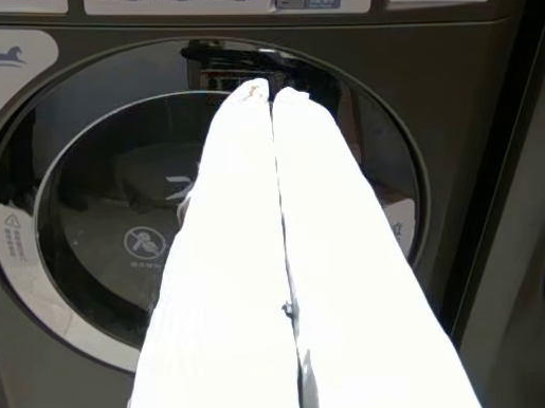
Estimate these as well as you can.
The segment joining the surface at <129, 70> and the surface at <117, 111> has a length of 6 centimetres.
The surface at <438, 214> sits 90 centimetres from the camera.
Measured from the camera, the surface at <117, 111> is 76 centimetres away.
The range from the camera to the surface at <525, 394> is 110 centimetres.
